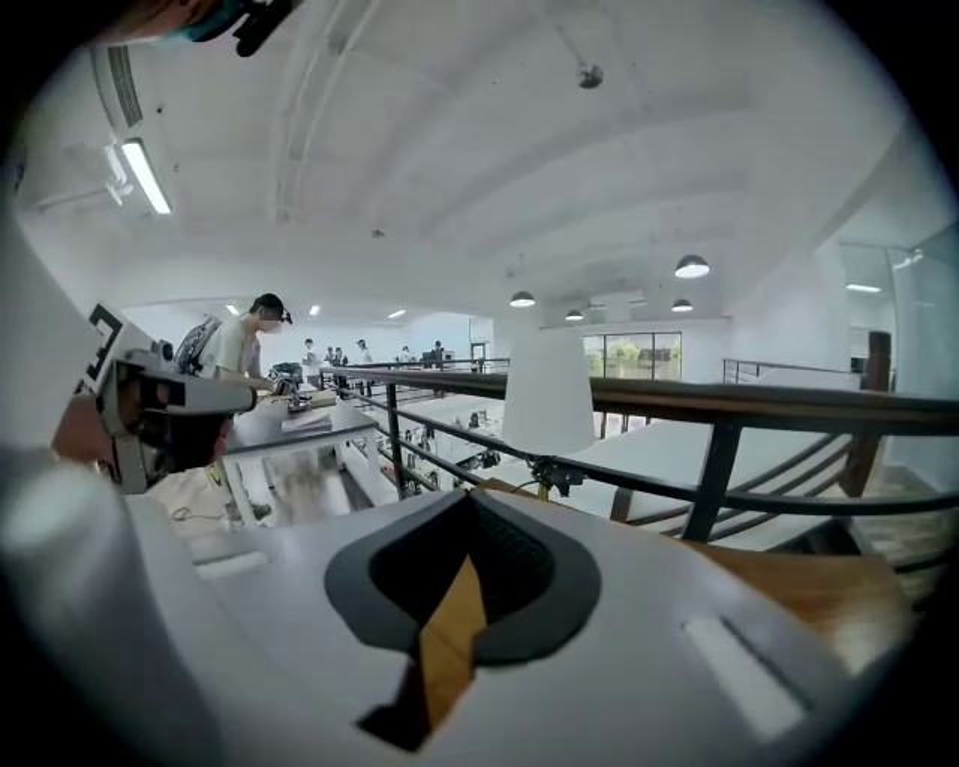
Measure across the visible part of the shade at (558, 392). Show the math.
Physical size ~ 13.4 cm
Edge pixels: (507, 392), (591, 392)
Size in pixels = 591 - 507 = 84 px
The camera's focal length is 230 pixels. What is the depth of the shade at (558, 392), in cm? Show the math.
Distance = focal length * physical size / size in pixels = 230 * 13.4 / 84 = 36.7 cm
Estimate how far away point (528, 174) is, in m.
2.431
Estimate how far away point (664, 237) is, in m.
3.112
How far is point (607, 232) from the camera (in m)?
3.454
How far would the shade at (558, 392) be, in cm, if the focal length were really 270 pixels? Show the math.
Distance = focal length * physical size / size in pixels = 270 * 13.4 / 84 = 43.1 cm
